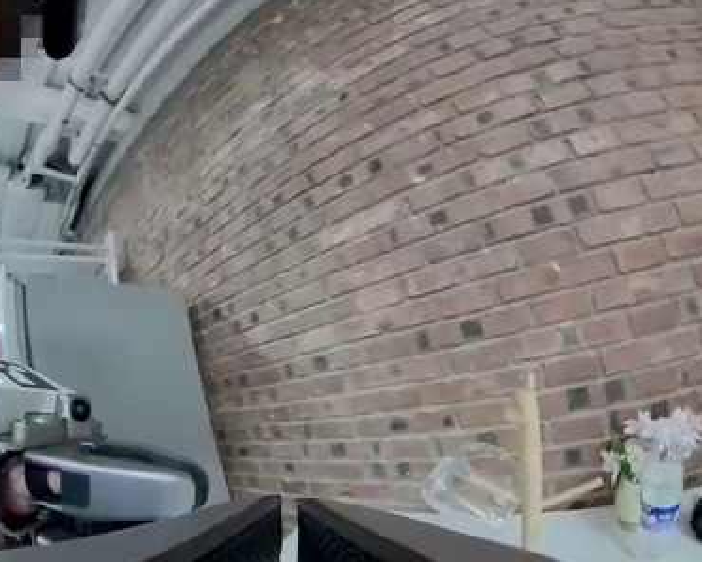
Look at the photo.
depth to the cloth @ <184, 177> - can't see any cloth
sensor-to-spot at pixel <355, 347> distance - 67 cm
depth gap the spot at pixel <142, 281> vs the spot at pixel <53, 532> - 103 cm
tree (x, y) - <527, 464>
